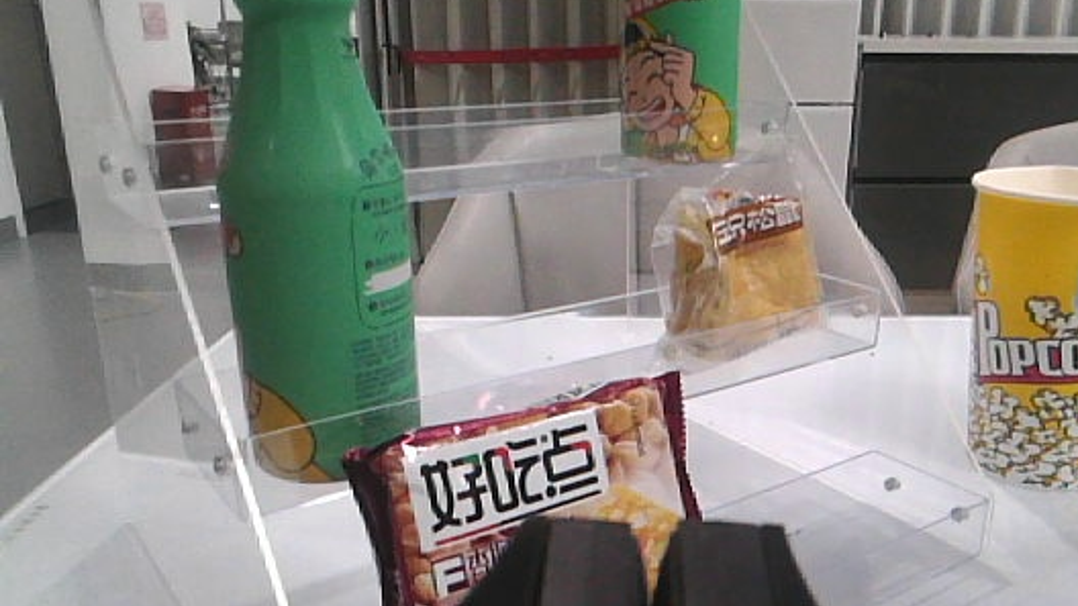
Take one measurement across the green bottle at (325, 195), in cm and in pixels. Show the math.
Physical size ≈ 6.2 cm
Edges: (222, 206), (403, 188)
Size in the image = sqrt((403 - 222)^2 + (206 - 188)^2) = 182 px
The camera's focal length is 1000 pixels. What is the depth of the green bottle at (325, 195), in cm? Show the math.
Distance = focal length * physical size / size in the image = 1000 * 6.2 / 182 = 34.1 cm
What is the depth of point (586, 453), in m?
0.387
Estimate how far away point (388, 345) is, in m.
0.377
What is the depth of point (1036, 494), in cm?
60.1
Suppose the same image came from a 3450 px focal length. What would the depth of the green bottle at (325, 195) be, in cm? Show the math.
Distance = focal length * physical size / size in the image = 3450 * 6.2 / 182 = 117.5 cm
